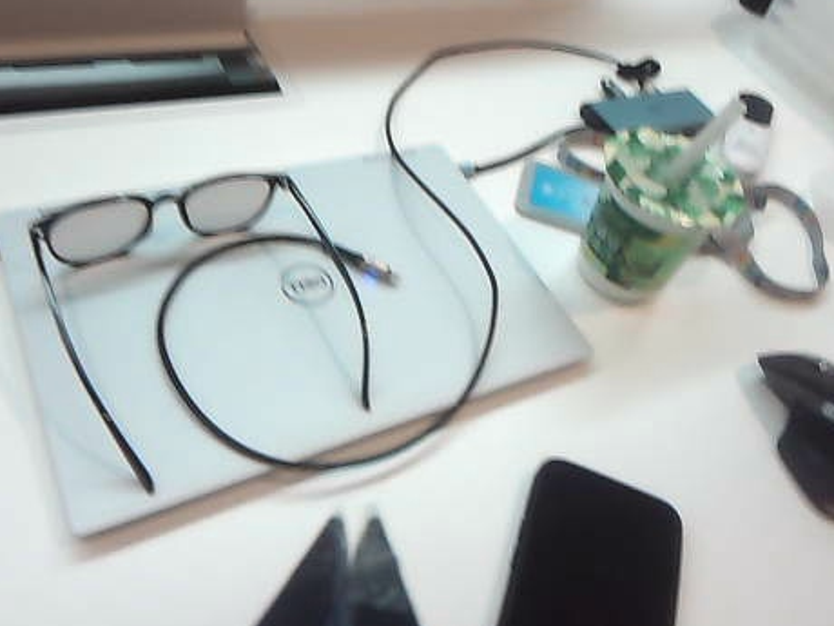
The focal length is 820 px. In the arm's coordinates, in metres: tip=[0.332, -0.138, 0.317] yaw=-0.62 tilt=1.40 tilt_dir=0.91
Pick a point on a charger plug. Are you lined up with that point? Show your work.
Charger plug: pixel (372, 267)
Spot straight below the gripper: below the picture
Gap right in the picture ≈ 0.026 m
Gap up in the picture ≈ 0.327 m
Picture right, in the arm's axes = (cos(yaw), sin(yaw)) = (cos(-0.62), sin(-0.62)) = (0.814, -0.581)
Picture up, in the arm's axes = (-sin(yaw), cos(yaw)) = (0.581, 0.814)
Move = gap right * picture right + gap up * picture up = 0.026 * (0.814, -0.581) + 0.327 * (0.581, 0.814) = (0.211, 0.251) m
Target = tip + move = (0.332, -0.138) + (0.211, 0.251) = (0.543, 0.113) m
Length of the move = sqrt(0.211^2 + 0.251^2) = 0.328 m
Lined up (within 0.02 m)? 0.328 >= 0.02, so no
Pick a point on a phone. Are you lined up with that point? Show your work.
Phone: pixel (590, 565)
Spot straight below the gripper: below the picture
Gap right in the picture ≈ 0.149 m
Gap up in the picture ≈ 0.159 m
Picture right, in the arm's axes = (cos(yaw), sin(yaw)) = (cos(-0.62), sin(-0.62)) = (0.814, -0.581)
Picture up, in the arm's axes = (-sin(yaw), cos(yaw)) = (0.581, 0.814)
Move = gap right * picture right + gap up * picture up = 0.149 * (0.814, -0.581) + 0.159 * (0.581, 0.814) = (0.214, 0.043) m
Target = tip + move = (0.332, -0.138) + (0.214, 0.043) = (0.546, -0.095) m
Length of the move = sqrt(0.214^2 + 0.043^2) = 0.218 m
Lined up (within 0.02 m)? 0.218 >= 0.02, so no
